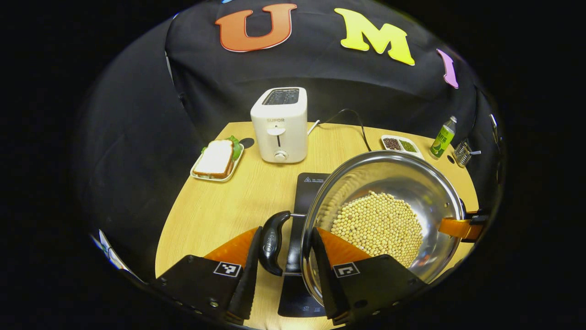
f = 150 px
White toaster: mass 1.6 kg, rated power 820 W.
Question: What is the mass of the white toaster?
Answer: 1.6 kg

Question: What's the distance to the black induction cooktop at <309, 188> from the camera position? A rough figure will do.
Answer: about 234 mm

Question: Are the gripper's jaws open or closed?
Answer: Open, with a gap between them

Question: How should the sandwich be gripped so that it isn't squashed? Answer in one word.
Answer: Gently

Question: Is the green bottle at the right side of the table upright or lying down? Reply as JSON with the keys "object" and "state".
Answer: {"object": "green bottle", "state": "upright"}

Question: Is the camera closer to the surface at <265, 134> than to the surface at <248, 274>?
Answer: no

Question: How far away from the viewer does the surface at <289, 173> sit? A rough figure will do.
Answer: about 347 mm

